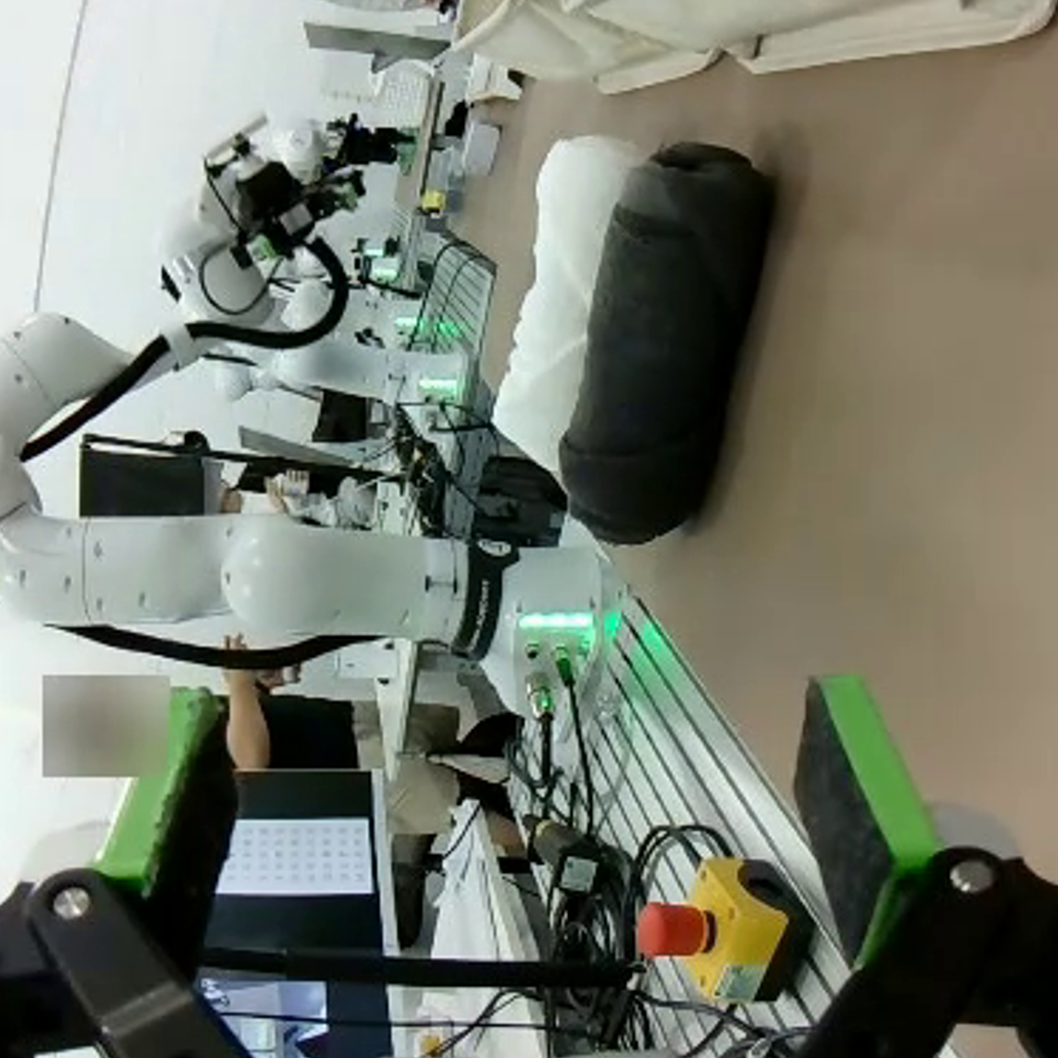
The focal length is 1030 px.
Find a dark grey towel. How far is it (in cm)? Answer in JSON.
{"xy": [690, 219], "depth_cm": 48.6}
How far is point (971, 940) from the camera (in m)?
0.083
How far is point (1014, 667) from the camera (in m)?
0.298
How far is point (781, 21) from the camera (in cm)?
41.4
